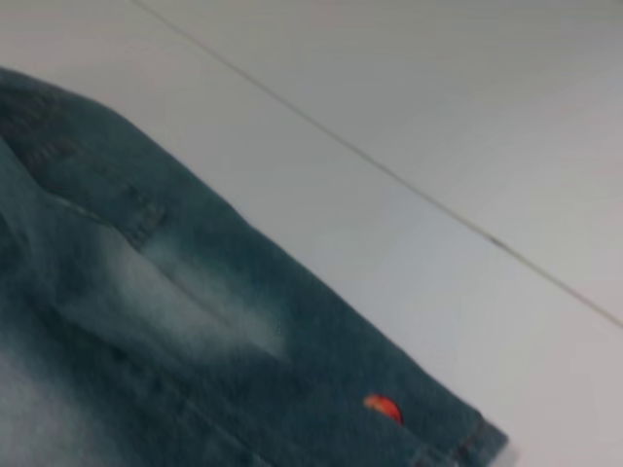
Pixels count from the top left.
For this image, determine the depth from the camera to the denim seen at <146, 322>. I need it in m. ~0.347 metres
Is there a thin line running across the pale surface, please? Yes, a thin line runs diagonally across the pale surface.
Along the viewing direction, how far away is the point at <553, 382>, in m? ~0.347 metres
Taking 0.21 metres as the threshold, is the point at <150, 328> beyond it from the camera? Yes
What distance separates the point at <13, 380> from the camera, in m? ~0.306 metres
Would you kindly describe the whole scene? A blue denim garment with faded patches lies on a plain, pale surface. There is a small orange-red spot near its lower edge, and a thin diagonal line crosses the surface beside it. The picture is somewhat blurry.
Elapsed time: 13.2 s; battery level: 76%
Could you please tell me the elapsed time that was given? 13.2 s
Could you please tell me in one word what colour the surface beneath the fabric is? White
